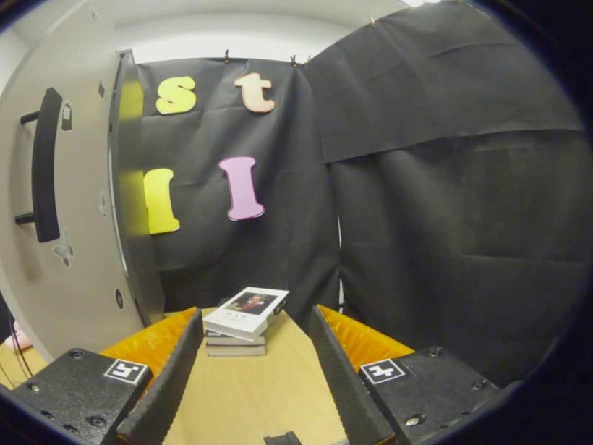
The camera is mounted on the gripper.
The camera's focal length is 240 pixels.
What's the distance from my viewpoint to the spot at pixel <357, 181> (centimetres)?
85.0
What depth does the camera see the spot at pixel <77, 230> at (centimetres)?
19.9
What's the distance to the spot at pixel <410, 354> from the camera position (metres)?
0.078
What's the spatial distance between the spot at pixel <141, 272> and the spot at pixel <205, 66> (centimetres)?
109.0
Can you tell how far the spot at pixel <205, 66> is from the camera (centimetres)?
82.4
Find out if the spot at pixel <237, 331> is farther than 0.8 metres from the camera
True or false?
False.
